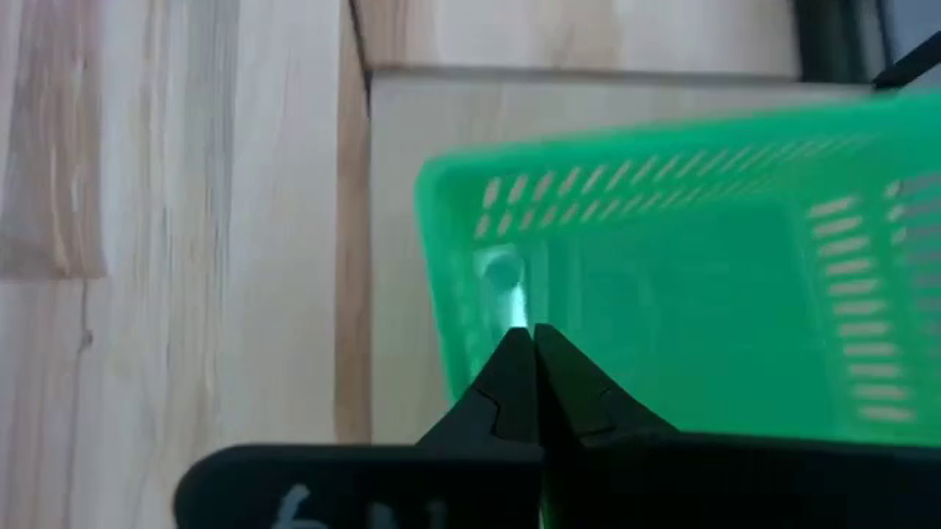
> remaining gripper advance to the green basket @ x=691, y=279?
Estimated 6.2 cm.
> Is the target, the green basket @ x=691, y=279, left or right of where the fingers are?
Right, as far as I can tell.
